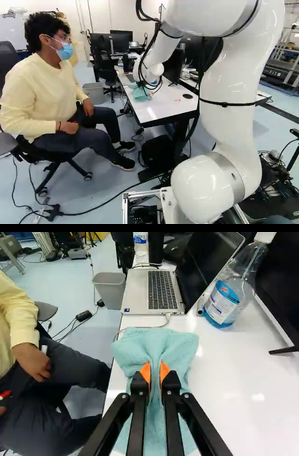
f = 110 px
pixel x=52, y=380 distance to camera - 45 cm
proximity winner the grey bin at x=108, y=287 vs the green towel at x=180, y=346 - the green towel
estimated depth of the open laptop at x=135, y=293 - 44 cm
